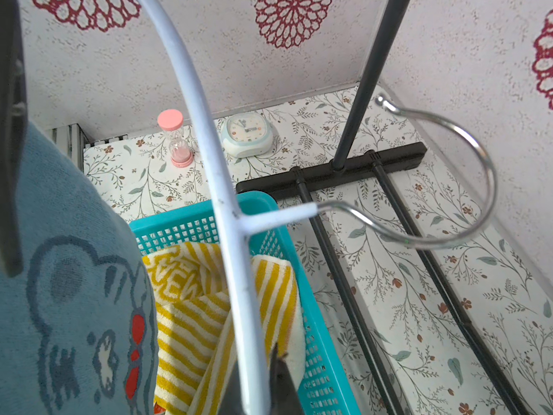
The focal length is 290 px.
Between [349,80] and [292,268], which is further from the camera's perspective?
[349,80]

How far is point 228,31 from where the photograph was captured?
0.59 metres

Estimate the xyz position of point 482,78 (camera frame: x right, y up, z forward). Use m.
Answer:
(0.373, 0.218, 0.545)

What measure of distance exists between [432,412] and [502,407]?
99mm

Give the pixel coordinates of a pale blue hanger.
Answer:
[210,149]

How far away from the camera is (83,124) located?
61.5 centimetres

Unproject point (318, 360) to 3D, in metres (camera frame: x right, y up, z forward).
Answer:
(0.049, -0.172, 0.342)

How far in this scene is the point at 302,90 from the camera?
78.2 cm

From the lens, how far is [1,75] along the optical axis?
3.13 inches

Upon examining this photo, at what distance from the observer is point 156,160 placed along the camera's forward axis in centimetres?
57.8

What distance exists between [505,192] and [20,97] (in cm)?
69.5

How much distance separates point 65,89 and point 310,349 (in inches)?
24.78

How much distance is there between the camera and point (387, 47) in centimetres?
36.4

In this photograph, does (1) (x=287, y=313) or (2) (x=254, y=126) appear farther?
(2) (x=254, y=126)

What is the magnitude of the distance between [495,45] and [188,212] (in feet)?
1.88

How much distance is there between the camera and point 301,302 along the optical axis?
14.23 inches

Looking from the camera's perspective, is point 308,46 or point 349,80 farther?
point 349,80

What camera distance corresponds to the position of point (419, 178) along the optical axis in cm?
60.0
